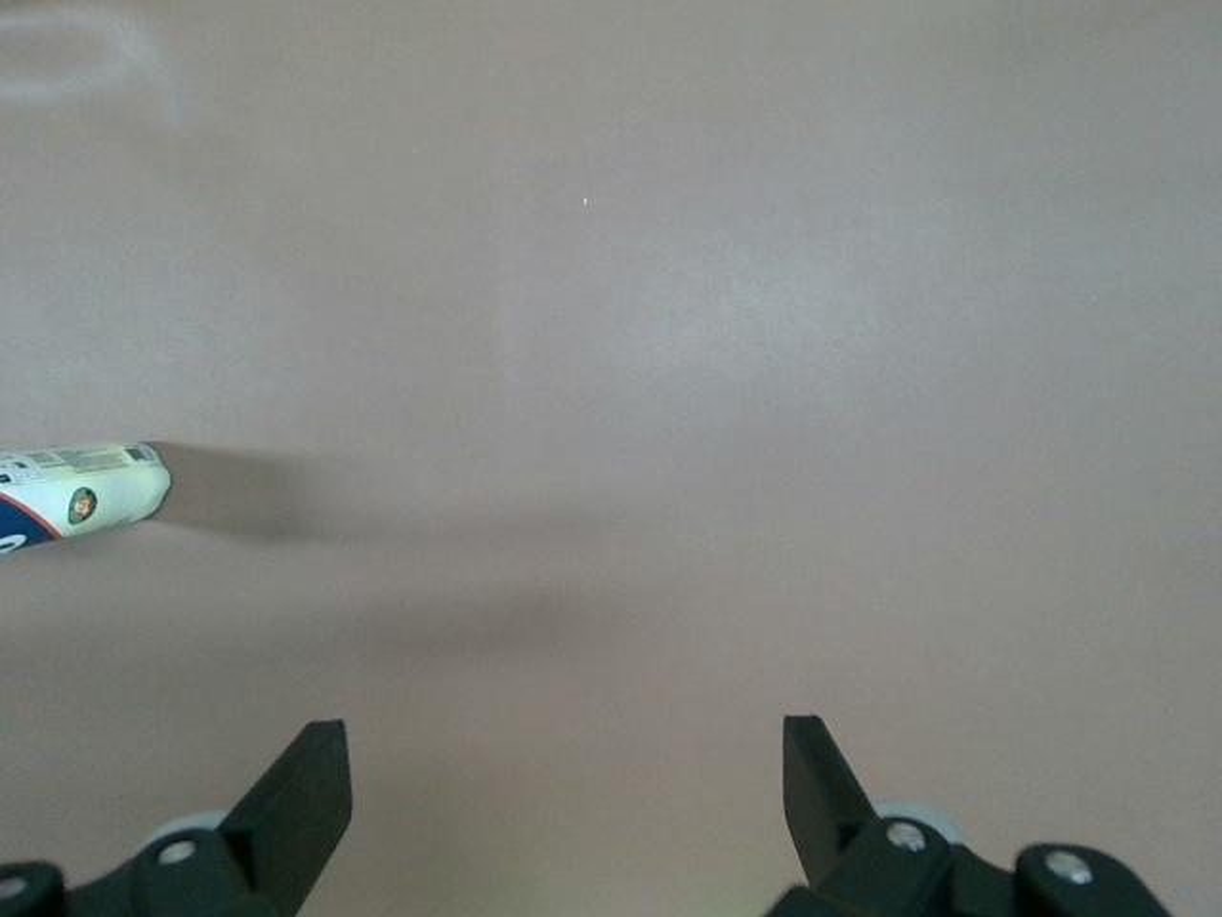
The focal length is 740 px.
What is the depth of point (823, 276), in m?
0.64
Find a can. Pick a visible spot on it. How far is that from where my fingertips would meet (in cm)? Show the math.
Where the fingertips would meet: at (566, 730), depth ≈ 16.4 cm
Can: at (62, 491), depth ≈ 53.9 cm
Forward = object depth − fingertip depth = 53.9 − 16.4 = 37.5 cm
Right of the fingertips ≈ -39.7 cm
Down from the fingertips ≈ -3.7 cm
Total distance = √(forward² + right² + down²) = √(37.5² + (-39.7)² + (-3.7)²) = 54.7 cm
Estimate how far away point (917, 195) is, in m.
0.63
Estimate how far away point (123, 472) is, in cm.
60.9
